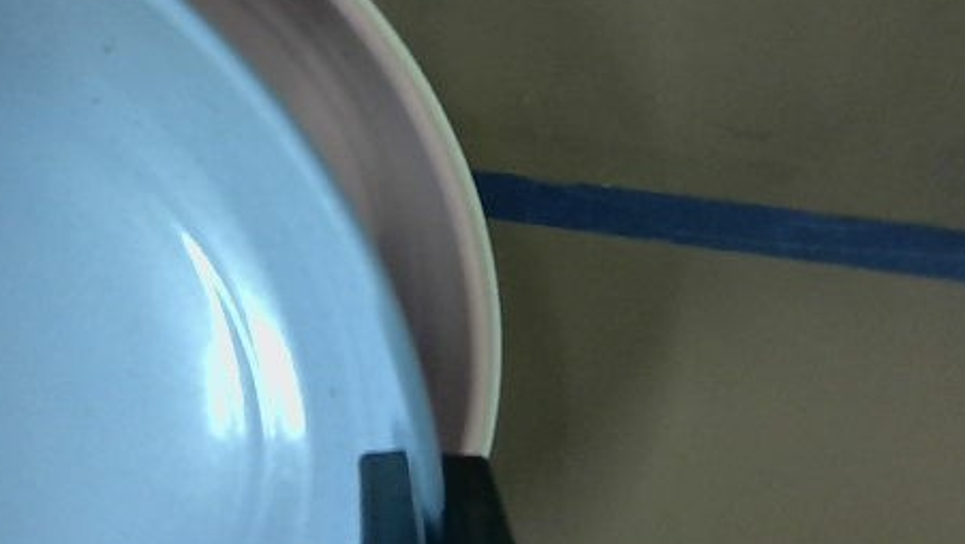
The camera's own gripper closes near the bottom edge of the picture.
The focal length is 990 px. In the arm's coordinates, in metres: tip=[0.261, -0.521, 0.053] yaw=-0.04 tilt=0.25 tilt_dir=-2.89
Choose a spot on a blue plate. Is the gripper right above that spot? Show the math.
Blue plate: pixel (37, 356)
Where the gripper would land: (456, 426)
Gap right in the picture: about -0.084 m
Gap up in the picture: about 0.013 m
Picture right, in the arm's axes = (cos(yaw), sin(yaw)) = (cos(-0.04), sin(-0.04)) = (0.999, -0.040)
Picture up, in the arm's axes = (-sin(yaw), cos(yaw)) = (0.040, 0.999)
Move = gap right * picture right + gap up * picture up = -0.084 * (0.999, -0.040) + 0.013 * (0.040, 0.999) = (-0.083, 0.016) m
New position = tip + move = (0.261, -0.521) + (-0.083, 0.016) = (0.178, -0.505) m
Distance to move = sqrt((-0.083)^2 + 0.016^2) = 0.085 m
Lined up (within 0.02 m)? 0.085 >= 0.02, so no
